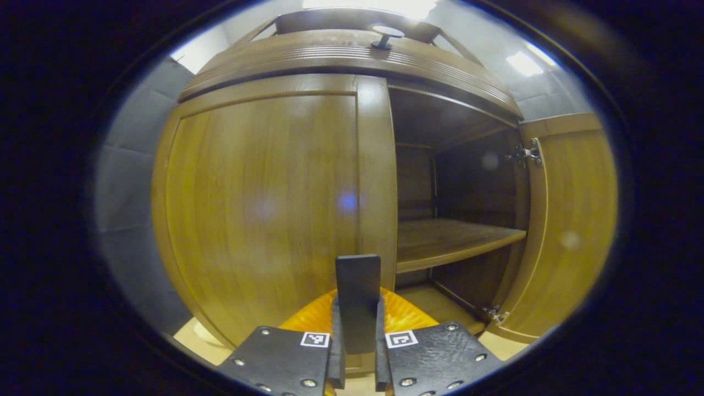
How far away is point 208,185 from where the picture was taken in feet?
0.388

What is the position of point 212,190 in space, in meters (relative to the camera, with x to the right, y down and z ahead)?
(-0.122, -0.011, 0.120)

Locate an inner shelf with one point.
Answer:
(450, 238)

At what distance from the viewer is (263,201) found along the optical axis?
13.1 cm

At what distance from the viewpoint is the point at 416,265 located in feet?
0.572

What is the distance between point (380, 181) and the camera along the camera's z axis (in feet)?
0.484

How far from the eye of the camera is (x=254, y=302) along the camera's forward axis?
12.6cm

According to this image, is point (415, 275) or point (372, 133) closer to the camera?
point (372, 133)

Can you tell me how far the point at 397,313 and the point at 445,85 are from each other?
27.7cm

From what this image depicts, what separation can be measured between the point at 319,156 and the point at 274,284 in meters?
0.135

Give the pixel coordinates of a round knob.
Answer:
(386, 36)

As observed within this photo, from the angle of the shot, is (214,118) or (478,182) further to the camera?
(478,182)

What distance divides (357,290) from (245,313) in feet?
0.443

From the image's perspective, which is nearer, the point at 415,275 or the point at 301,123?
the point at 301,123

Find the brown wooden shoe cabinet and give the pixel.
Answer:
(352, 55)

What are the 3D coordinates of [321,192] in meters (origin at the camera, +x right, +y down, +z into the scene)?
(-0.024, -0.007, 0.142)

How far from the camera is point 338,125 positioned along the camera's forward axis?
0.141 metres

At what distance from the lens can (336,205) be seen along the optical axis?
0.476ft

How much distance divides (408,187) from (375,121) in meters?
0.437

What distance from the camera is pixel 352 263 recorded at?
0.106 meters
